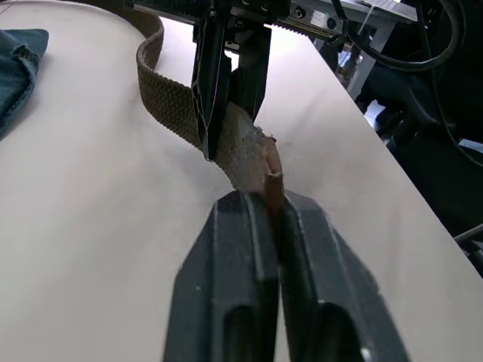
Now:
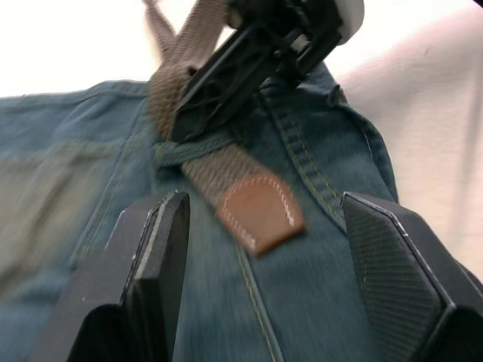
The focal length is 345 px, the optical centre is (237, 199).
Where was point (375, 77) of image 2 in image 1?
[315, 180]
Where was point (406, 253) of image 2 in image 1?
on the gripper
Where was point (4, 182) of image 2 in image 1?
out of view
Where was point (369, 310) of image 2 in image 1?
on the gripper
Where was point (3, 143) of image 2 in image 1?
out of view
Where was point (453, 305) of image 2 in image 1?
on the gripper
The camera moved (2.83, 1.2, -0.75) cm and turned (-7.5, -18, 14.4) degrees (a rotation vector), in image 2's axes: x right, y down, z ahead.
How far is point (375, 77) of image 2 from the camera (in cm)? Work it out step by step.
Same point in image 1: (315, 180)
Lens distortion: small
Without the rotation = (315, 180) rotated by (7.5, 18, -14.4) degrees = (429, 92)
Disparity in x = 429 − 375 = 54 px
Pixels from centre = 429 − 237 = 192 px
Depth = (focal length × move right − pixels from centre × move ahead) / disparity = (345 × 2.83 − 192 × (-0.75)) / 54 = (976.35 − (-144)) / 54 = 1120.35 / 54 = 20.7 cm
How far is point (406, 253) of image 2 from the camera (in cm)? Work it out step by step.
Same point in image 1: it moves with the camera, so can't triangulate
Estimated depth ≈ 6.5 cm
